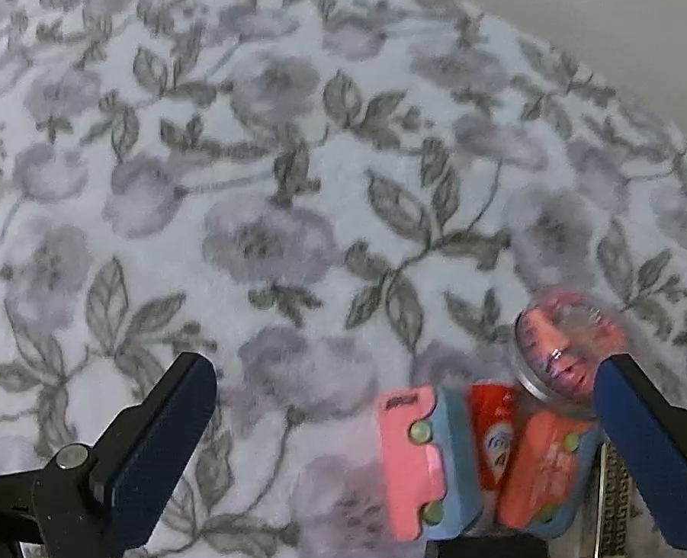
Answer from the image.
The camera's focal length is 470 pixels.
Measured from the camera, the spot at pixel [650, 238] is twenty-six centimetres away.
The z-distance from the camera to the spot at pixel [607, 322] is twenty centimetres.
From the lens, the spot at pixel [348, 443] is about twenty-one centimetres away.
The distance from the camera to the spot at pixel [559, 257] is twenty-six centimetres.
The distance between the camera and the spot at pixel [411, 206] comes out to twenty-six centimetres.
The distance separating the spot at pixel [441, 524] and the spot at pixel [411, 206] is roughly seventeen centimetres.
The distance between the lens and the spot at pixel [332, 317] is twenty-three centimetres.
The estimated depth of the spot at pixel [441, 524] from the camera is seventeen centimetres.
